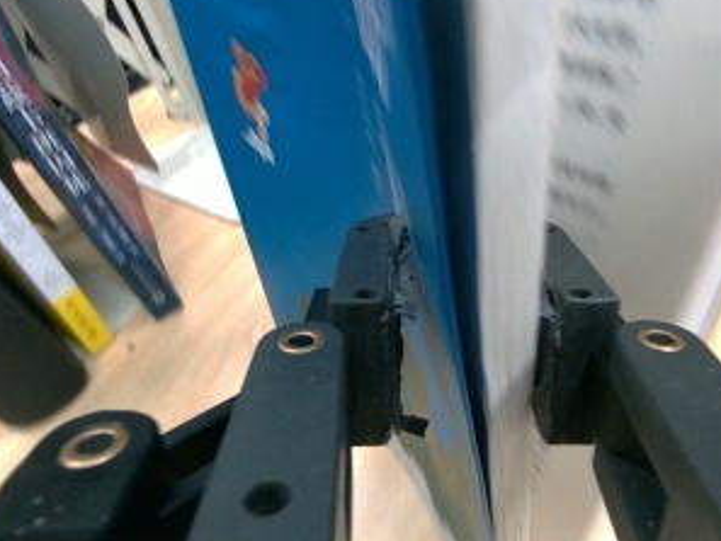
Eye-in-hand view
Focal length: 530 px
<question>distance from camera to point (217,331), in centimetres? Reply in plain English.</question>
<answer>In camera coordinates, point (217,331) has a depth of 27.9 cm.</answer>
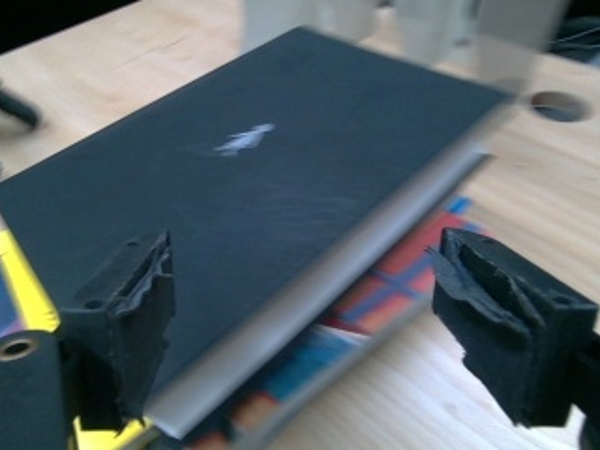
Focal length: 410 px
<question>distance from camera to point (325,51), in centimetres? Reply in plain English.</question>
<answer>In camera coordinates, point (325,51) has a depth of 25.6 cm.</answer>
